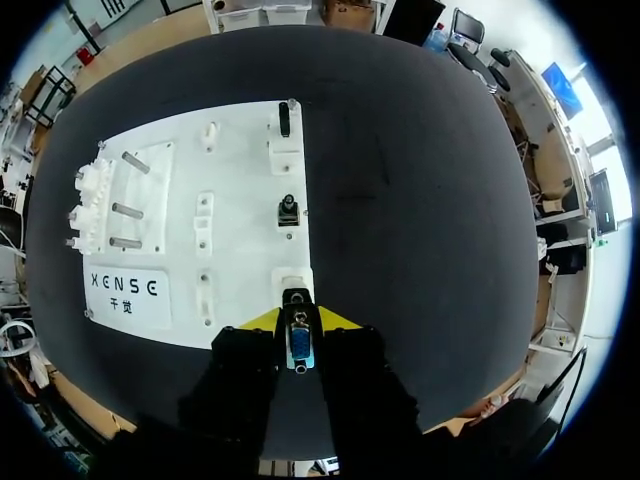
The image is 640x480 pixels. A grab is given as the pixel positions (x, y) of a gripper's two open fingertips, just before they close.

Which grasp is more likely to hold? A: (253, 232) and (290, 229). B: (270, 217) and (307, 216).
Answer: B

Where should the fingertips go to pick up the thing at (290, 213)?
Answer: [[266, 214], [311, 215]]

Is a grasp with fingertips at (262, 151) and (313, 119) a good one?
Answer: Yes

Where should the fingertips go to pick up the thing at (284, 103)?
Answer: [[259, 125], [309, 136]]

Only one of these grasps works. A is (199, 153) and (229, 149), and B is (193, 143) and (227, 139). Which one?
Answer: B

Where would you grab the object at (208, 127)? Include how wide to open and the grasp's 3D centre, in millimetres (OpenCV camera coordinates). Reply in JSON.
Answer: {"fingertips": [[196, 140], [226, 137]], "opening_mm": 34, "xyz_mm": [-99, -97, 184]}

